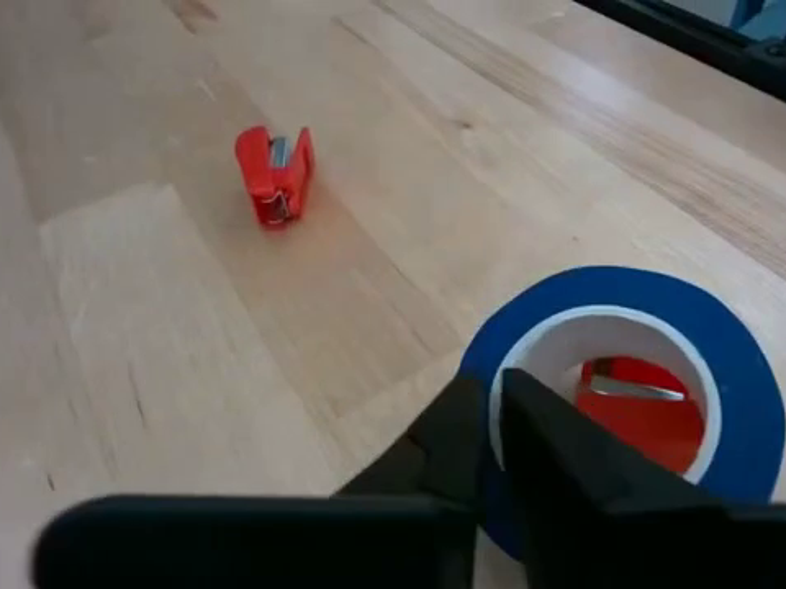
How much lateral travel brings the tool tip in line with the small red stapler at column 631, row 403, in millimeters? 32 millimeters to the right
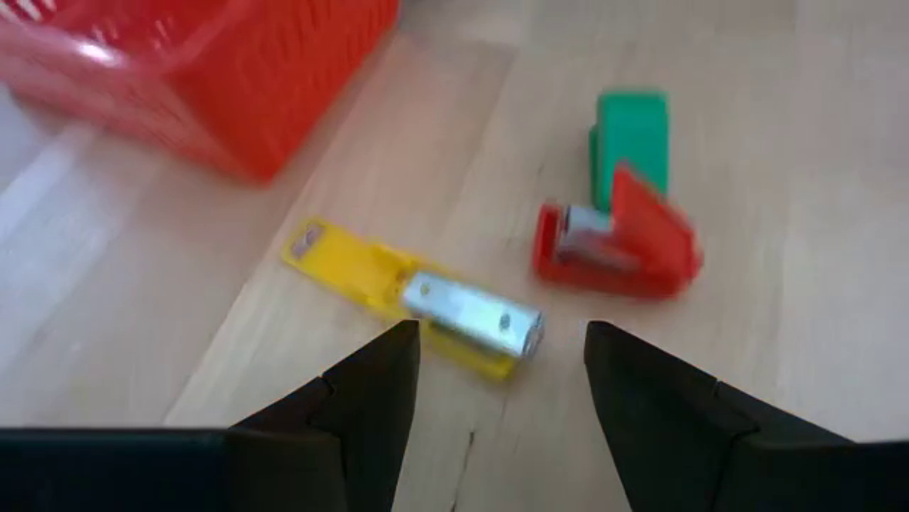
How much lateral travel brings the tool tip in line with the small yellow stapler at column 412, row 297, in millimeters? 22 millimeters to the left
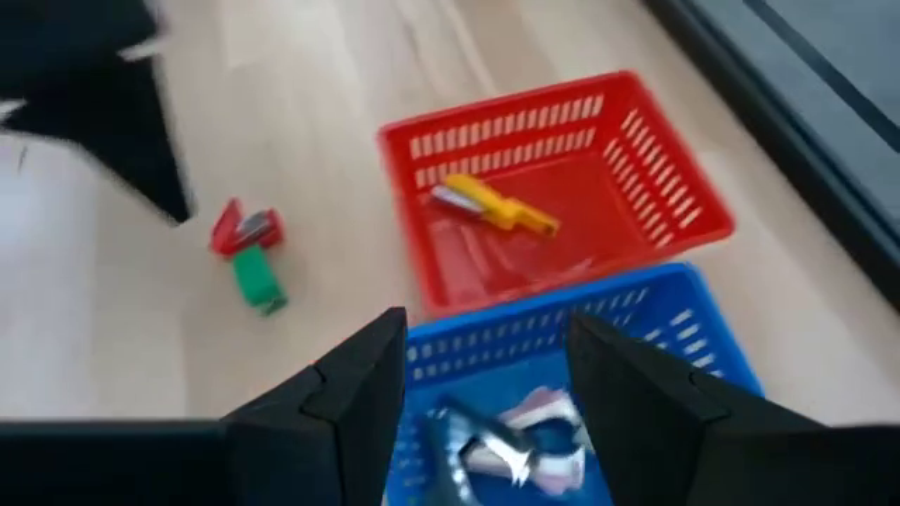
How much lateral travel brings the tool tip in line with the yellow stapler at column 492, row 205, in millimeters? 16 millimeters to the right
